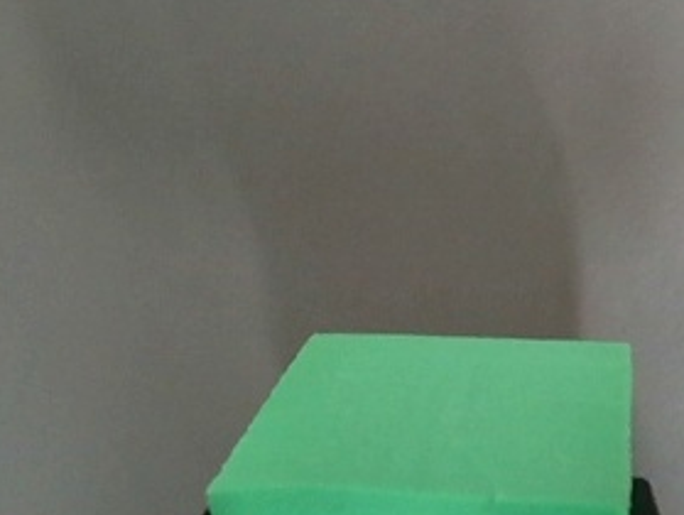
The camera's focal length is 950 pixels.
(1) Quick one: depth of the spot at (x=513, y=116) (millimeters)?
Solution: That's 214 mm.
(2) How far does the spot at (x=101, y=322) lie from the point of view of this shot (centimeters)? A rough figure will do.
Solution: It's roughly 26 cm from the lens.
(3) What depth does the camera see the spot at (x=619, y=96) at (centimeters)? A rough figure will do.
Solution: 21 cm.
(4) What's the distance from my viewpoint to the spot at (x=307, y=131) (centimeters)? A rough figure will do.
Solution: Maybe 23 cm.
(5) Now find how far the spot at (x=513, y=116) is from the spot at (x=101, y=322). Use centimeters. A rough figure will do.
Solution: Roughly 12 cm.
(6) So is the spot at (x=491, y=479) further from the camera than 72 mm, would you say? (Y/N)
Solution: Y
